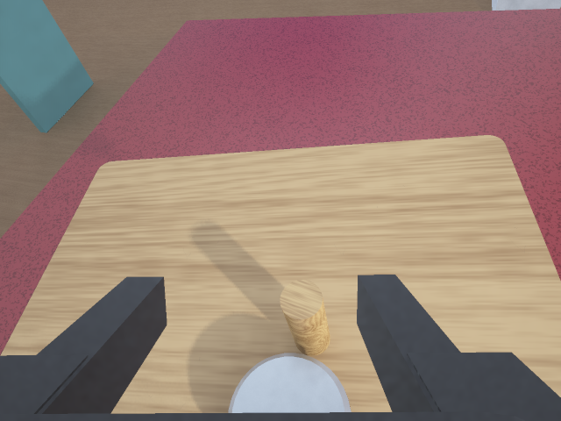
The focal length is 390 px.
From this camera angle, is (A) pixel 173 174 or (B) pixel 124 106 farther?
(B) pixel 124 106

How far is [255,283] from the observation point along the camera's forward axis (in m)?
0.366

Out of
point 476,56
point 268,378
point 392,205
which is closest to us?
point 268,378

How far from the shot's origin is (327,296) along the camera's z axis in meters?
0.345

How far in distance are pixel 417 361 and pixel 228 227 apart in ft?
1.119

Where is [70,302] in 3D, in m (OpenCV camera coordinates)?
(-0.211, 0.092, 0.389)

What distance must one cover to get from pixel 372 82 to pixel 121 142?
1.187 ft

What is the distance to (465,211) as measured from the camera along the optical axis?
1.232 feet

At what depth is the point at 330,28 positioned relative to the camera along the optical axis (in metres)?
0.646

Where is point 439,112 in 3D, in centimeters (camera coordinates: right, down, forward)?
(19.5, -12.0, 47.2)

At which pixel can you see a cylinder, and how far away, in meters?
(306, 317), 0.259 meters

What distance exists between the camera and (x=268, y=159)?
0.471 meters

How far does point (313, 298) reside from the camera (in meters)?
0.267

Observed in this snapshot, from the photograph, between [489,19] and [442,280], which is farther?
[489,19]

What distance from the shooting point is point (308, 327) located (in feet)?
0.885

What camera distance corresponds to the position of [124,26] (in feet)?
7.825

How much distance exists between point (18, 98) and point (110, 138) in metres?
1.425

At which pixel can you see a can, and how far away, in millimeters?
(289, 387), 269 millimeters

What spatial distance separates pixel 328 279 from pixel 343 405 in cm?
11.9
